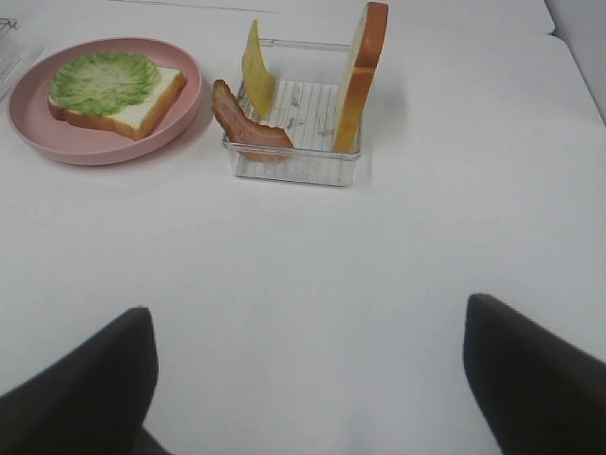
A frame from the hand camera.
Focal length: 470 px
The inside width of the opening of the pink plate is 0.20 metres.
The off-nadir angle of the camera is 38 deg.
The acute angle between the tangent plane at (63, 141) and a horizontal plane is 4 deg.
